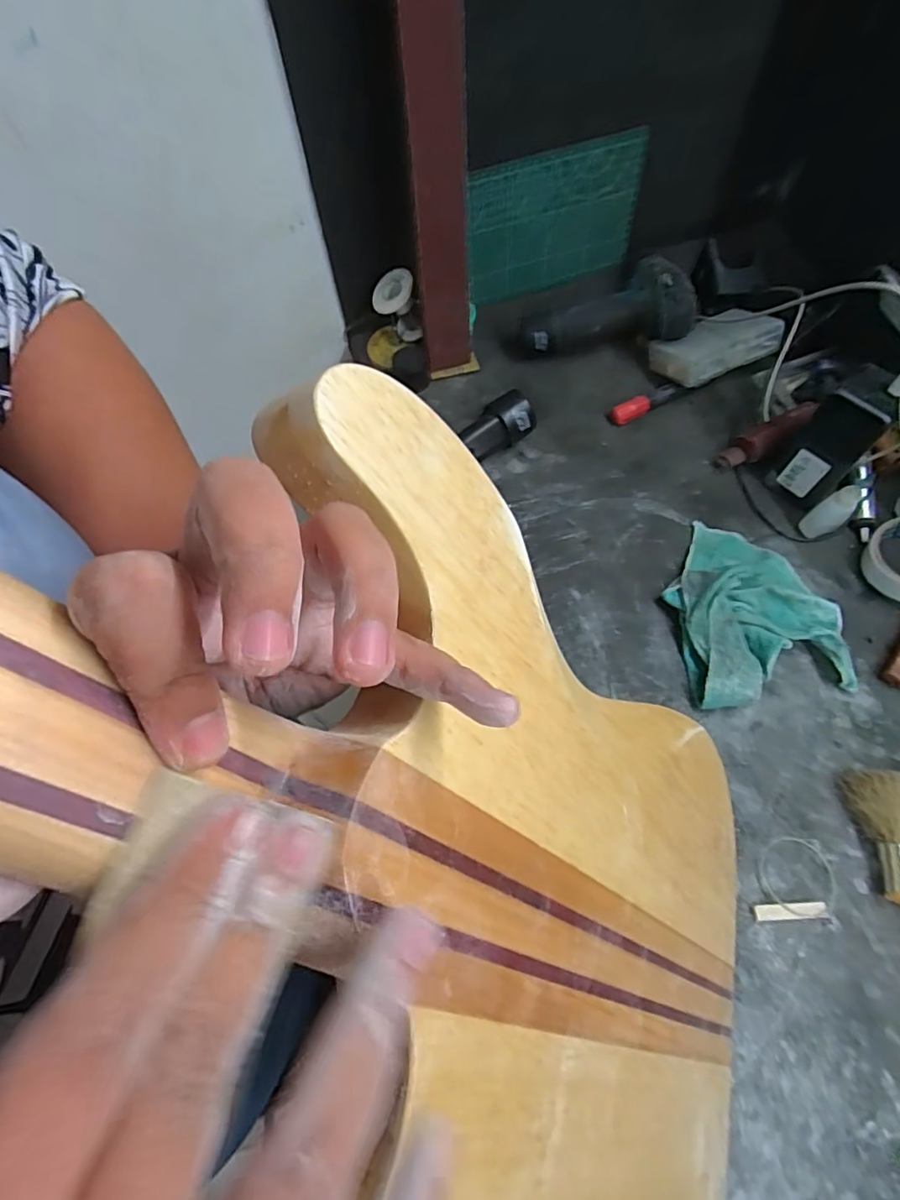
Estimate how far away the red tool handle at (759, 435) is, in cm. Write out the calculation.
Edge pixels: (716, 467), (818, 404)
Physical span: about 12.1 cm
Span in the image = sqrt((818 - 716)^2 + (467 - 404)^2) = 120 px
Focal length: about 550 px
Depth = focal length * physical span / span in the image = 550 * 12.1 / 120 = 55.5 cm
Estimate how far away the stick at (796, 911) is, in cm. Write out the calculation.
Edge pixels: (753, 914), (828, 910)
Physical span: about 5.6 cm
Span in the image = sqrt((828 - 753)^2 + (914 - 910)^2) = 75 px
Depth = focal length * physical span / span in the image = 550 * 5.6 / 75 = 41.1 cm
